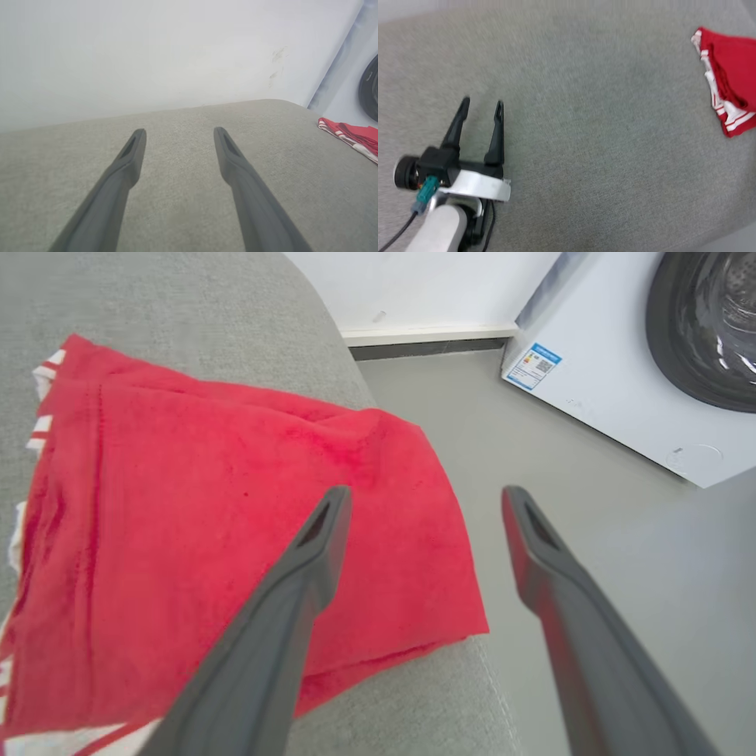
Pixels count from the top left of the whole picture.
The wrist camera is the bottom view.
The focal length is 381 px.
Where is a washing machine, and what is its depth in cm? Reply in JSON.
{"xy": [625, 403], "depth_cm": 82.8}
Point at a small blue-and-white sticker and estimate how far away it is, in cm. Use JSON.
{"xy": [534, 365], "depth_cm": 85.6}
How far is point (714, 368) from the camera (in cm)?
64.2
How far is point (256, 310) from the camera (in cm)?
27.5
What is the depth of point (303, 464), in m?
0.190
